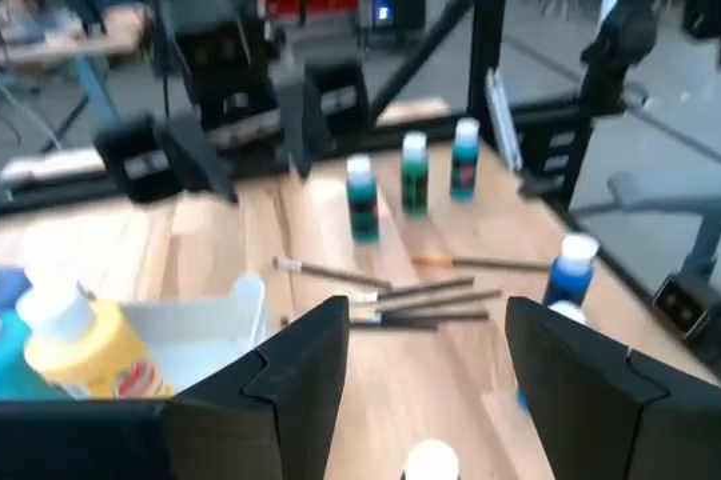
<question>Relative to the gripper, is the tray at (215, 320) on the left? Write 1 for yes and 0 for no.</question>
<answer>1</answer>
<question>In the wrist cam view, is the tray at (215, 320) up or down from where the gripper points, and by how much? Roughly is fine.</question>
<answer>down by 14 cm</answer>
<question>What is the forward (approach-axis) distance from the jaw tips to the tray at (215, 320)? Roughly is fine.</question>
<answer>24 cm</answer>
